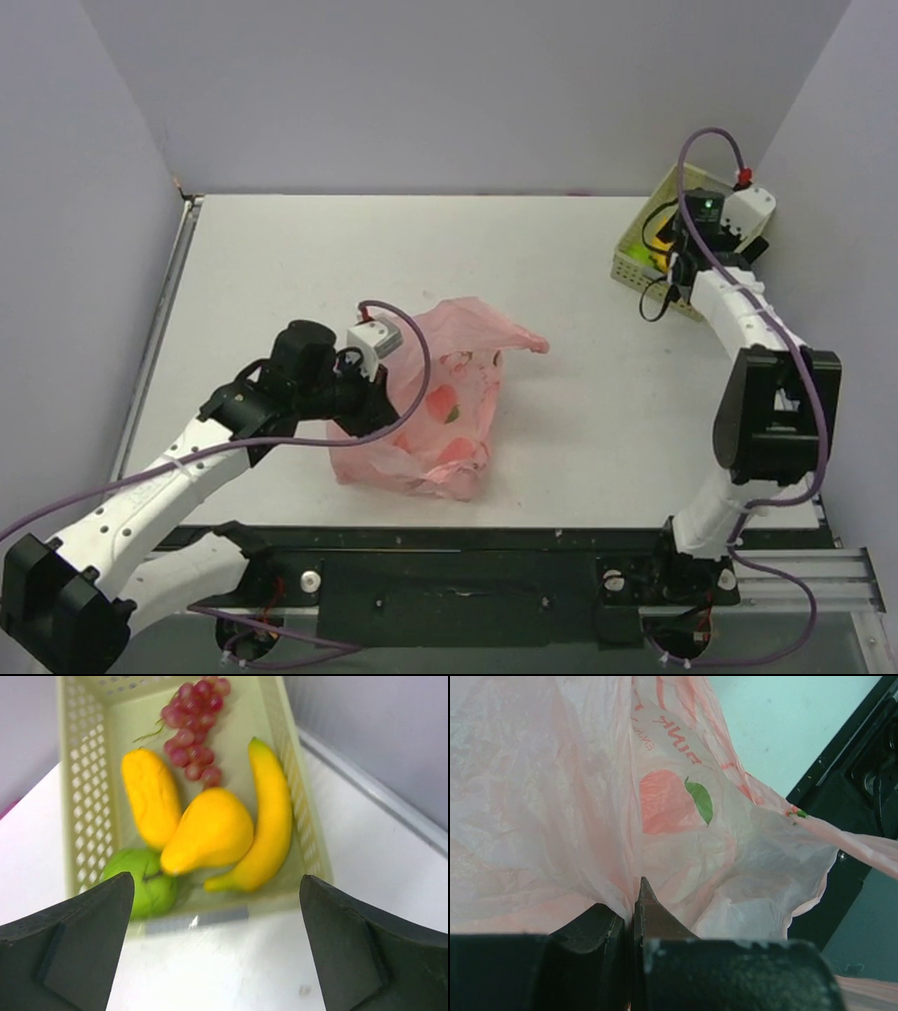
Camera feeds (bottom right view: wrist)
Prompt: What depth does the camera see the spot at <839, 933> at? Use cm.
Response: The distance from the camera to the spot at <839, 933> is 40.5 cm.

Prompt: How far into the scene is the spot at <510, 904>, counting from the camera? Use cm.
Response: From the viewpoint of this photo, the spot at <510, 904> is 25.6 cm away.

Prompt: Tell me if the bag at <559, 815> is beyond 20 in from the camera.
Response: no

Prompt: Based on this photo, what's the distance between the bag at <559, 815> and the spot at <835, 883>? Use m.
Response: The direct distance between the bag at <559, 815> and the spot at <835, 883> works out to 0.344 m.

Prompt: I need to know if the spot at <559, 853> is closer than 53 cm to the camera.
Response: yes

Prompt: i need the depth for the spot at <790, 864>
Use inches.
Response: Seen from the camera, the spot at <790, 864> lies at a depth of 11.6 in.

